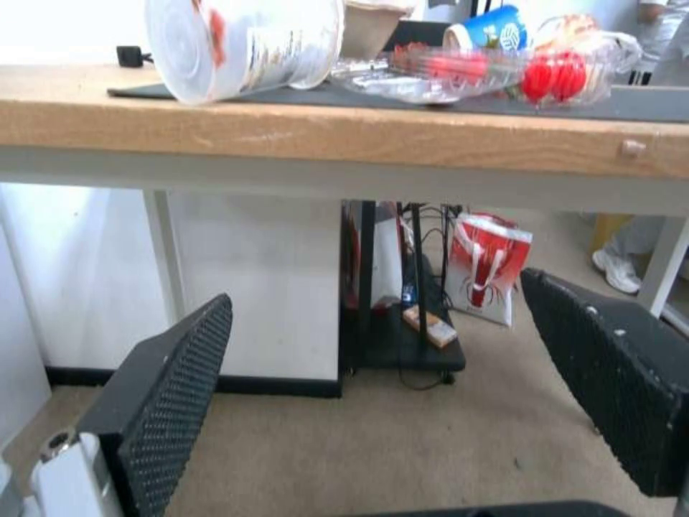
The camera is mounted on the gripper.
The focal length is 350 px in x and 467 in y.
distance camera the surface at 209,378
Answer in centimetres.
around 9.9 cm
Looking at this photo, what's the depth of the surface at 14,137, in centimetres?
around 20.9 cm
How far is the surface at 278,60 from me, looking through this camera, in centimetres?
around 23.7 cm
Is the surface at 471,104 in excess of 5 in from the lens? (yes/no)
yes
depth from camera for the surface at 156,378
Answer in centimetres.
around 7.7 cm
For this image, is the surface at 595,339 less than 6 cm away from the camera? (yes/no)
no
